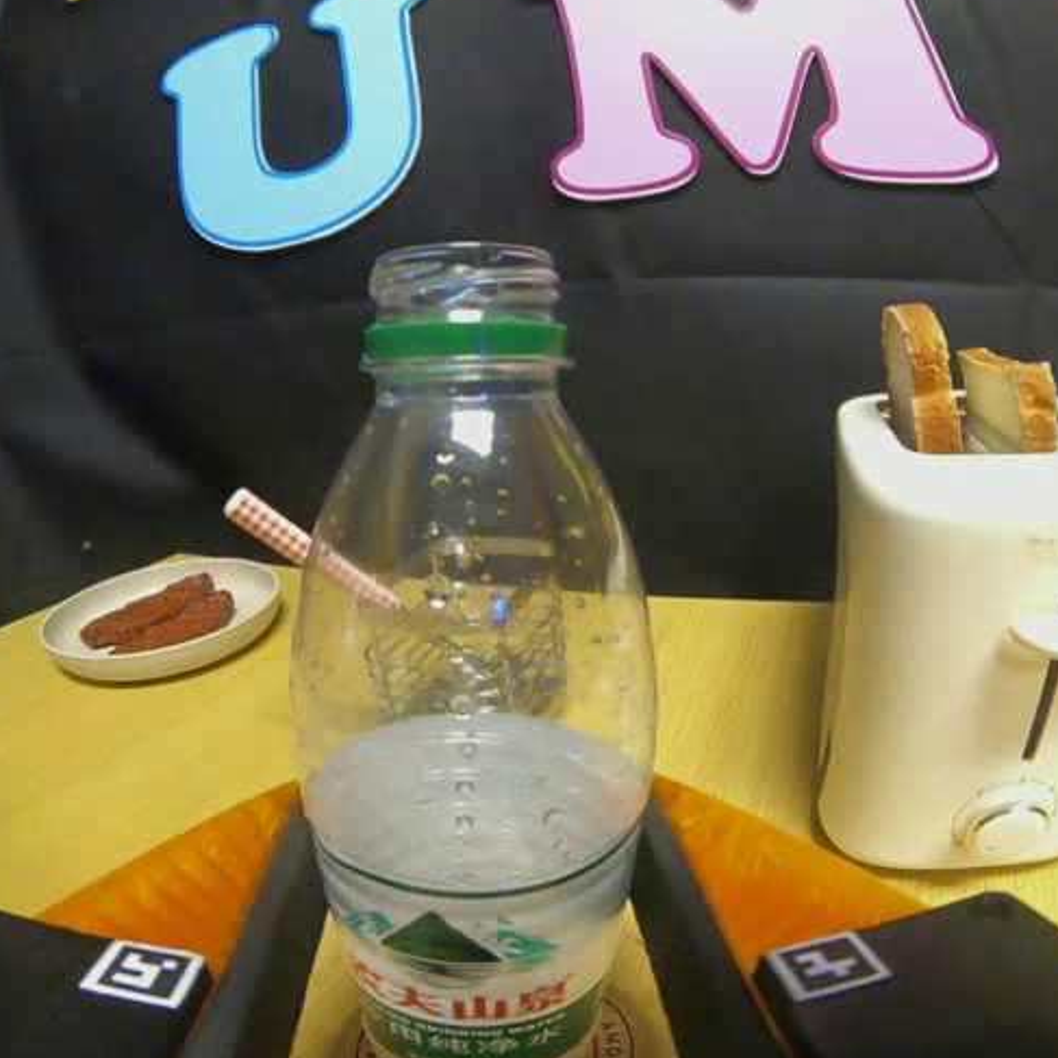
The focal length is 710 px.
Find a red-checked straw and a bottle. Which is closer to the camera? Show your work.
Red-checked straw: pixel (246, 509), depth: about 27.5 cm
Bottle: pixel (468, 639), depth: about 9.6 cm
Depths: 9.6 < 27.5
Closer to the camera: bottle
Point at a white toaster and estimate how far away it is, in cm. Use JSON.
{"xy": [1028, 559], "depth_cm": 13.6}
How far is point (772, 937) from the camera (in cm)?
7.7
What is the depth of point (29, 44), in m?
0.712
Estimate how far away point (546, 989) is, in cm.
10.0
